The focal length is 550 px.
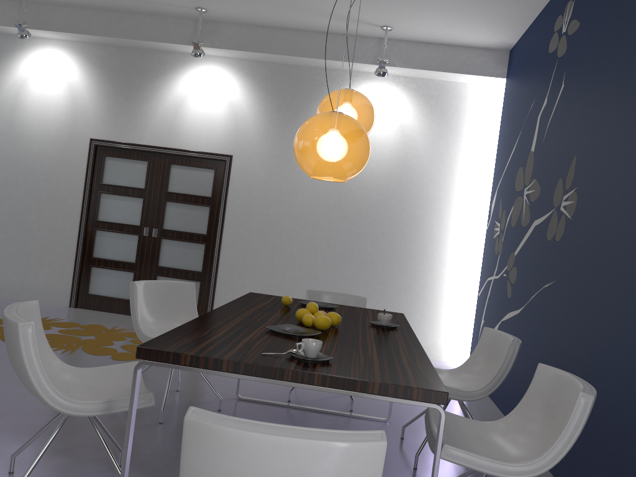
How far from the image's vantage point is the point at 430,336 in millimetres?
6332

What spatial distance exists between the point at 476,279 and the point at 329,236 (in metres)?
1.75

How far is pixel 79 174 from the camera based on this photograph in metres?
6.66

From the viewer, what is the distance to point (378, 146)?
638 centimetres

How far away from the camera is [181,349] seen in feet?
6.65

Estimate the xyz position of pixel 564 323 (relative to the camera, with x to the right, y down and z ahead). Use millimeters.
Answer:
(1549, 532, 3456)

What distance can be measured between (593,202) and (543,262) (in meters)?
0.83

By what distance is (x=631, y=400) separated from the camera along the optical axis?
8.34 ft

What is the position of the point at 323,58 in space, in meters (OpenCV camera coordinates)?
(0.07, -2.01, 6.13)

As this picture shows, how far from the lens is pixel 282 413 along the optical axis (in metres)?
3.83

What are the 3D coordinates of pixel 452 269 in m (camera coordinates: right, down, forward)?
(1.54, 0.35, 6.31)

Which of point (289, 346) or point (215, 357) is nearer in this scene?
point (215, 357)

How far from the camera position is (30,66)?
22.0ft

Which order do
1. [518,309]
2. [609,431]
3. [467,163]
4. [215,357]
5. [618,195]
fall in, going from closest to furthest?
[215,357]
[609,431]
[618,195]
[518,309]
[467,163]

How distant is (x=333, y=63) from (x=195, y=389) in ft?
12.8

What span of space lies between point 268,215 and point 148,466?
3.98 m

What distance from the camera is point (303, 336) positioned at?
101 inches

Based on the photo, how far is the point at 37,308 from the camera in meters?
2.52

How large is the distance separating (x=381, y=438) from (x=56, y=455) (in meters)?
2.12

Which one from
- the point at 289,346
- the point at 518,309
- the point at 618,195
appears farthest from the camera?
the point at 518,309

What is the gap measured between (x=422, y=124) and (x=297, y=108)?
1.46 m

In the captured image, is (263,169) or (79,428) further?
(263,169)

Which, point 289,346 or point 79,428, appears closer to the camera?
point 289,346
